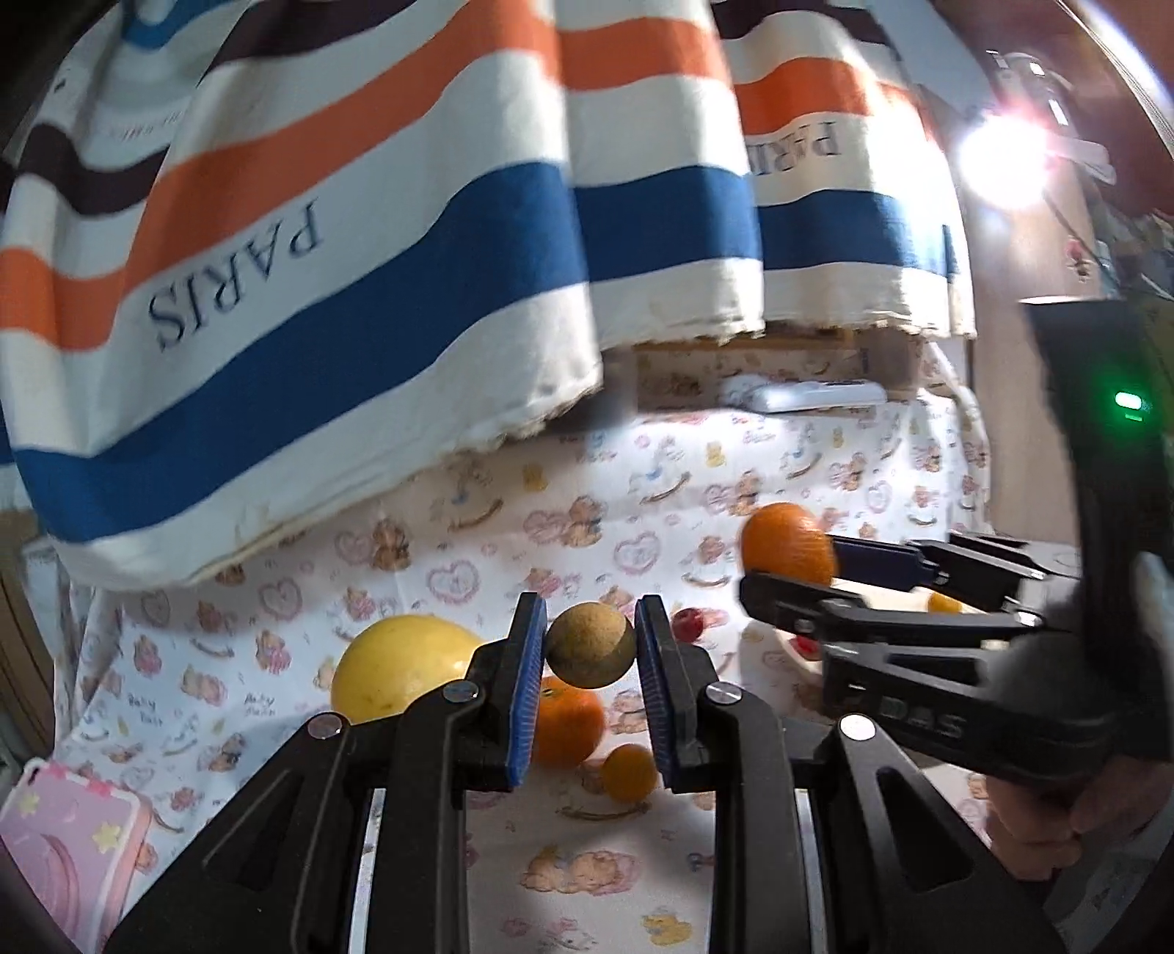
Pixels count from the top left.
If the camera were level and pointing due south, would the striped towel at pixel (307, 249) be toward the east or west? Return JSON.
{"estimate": "east"}
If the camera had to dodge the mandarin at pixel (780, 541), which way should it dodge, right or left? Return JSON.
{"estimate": "left"}
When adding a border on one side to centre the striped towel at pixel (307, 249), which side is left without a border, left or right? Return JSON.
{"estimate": "right"}
